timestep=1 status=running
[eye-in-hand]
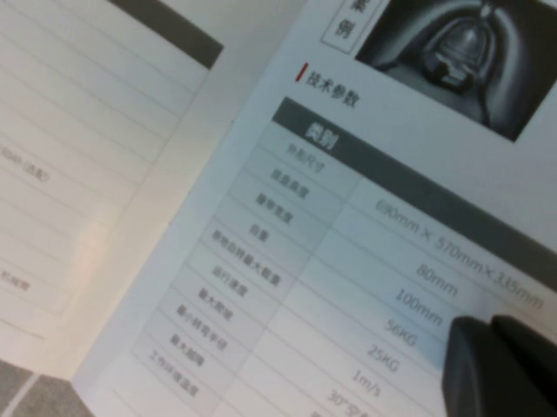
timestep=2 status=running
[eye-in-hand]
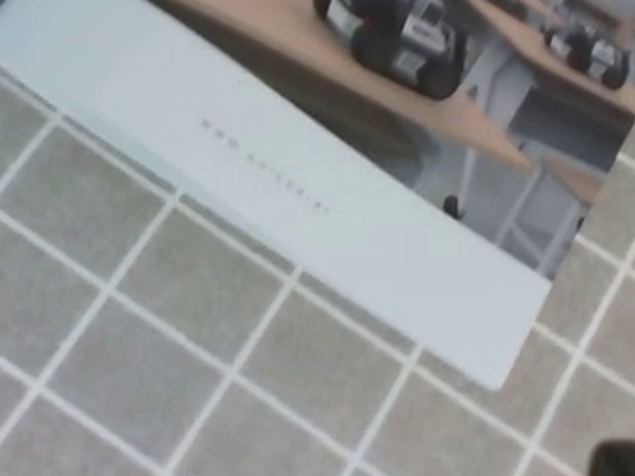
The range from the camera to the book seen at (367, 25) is forty-one centimetres.
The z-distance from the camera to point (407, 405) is thirty-eight centimetres.
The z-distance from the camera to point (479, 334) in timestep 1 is eleven centimetres.
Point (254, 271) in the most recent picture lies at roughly thirty-eight centimetres from the camera.
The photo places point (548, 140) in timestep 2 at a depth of forty-two centimetres.
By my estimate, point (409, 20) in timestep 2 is forty-two centimetres from the camera.
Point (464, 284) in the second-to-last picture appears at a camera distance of twelve centimetres.
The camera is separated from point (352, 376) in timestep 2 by thirty-eight centimetres.
